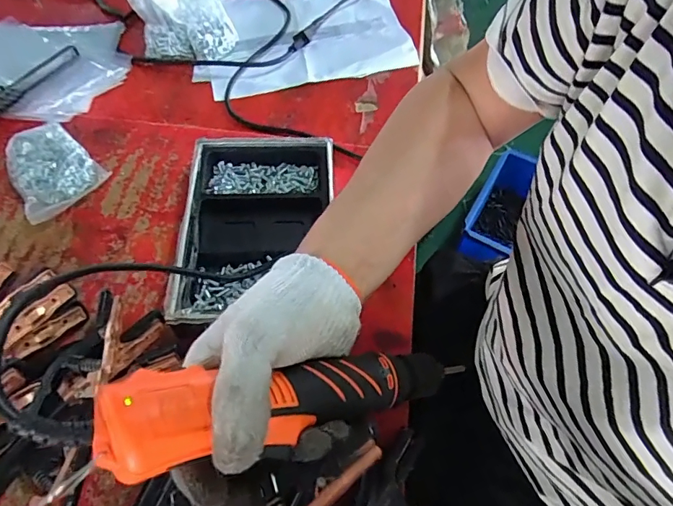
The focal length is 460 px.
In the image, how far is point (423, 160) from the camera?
353mm

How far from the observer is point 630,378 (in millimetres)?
267

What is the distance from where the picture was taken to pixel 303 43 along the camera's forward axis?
67.8cm

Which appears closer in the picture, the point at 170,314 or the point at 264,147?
the point at 170,314

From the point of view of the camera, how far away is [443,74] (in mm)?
389

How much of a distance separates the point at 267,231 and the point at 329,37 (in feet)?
1.196

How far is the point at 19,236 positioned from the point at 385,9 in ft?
2.004

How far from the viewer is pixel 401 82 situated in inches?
25.81

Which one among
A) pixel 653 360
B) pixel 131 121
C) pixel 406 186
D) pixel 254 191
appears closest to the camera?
pixel 653 360

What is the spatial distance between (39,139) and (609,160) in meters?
0.579

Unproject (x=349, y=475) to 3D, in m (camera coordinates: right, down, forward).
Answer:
(0.007, 0.123, 0.255)

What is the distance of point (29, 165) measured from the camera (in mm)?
520

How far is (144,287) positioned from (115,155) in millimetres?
191

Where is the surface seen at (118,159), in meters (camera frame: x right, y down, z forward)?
(-0.264, -0.113, 0.555)

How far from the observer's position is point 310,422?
271mm

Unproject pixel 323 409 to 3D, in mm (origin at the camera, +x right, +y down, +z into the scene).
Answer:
(-8, 94, 276)

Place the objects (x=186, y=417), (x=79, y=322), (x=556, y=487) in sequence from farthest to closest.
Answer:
(x=79, y=322) → (x=556, y=487) → (x=186, y=417)

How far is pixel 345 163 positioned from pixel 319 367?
0.339 meters

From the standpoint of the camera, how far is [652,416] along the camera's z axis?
24.8cm

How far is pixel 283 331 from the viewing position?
245mm

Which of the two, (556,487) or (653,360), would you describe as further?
(556,487)

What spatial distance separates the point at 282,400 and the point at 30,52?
666mm

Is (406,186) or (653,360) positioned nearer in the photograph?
(653,360)
